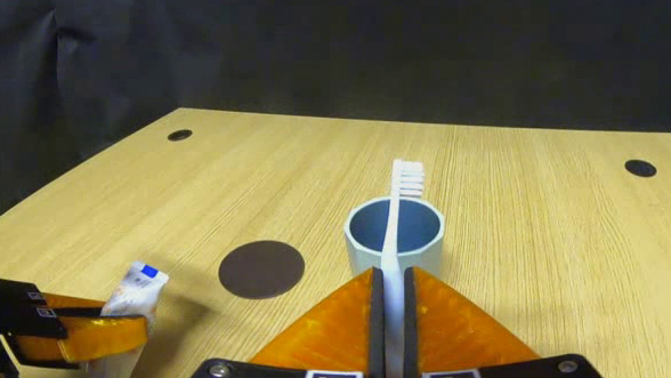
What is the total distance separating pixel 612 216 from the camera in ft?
1.185

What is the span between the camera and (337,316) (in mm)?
119

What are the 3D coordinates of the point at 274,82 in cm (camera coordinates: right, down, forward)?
(-11.5, -21.8, 65.9)

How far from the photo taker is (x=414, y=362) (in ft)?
0.297

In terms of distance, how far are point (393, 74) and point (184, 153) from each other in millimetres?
391

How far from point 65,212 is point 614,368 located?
71.0 cm

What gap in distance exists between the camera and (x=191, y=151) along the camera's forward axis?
2.077ft

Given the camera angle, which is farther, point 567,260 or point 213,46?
point 213,46

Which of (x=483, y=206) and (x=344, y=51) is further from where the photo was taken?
(x=344, y=51)

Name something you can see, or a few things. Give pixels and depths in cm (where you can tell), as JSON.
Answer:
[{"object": "toothbrush", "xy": [393, 247]}, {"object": "toothpaste tube", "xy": [138, 291]}, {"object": "coaster", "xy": [261, 268], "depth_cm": 37.7}]

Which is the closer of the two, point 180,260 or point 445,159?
point 180,260

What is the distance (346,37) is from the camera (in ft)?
1.771

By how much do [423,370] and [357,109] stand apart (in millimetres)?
591

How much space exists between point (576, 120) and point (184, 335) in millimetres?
622

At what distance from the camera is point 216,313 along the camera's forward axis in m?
0.325

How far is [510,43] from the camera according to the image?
454 millimetres

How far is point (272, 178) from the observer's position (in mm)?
533

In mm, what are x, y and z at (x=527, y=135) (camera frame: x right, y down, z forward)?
(312, -94, 549)
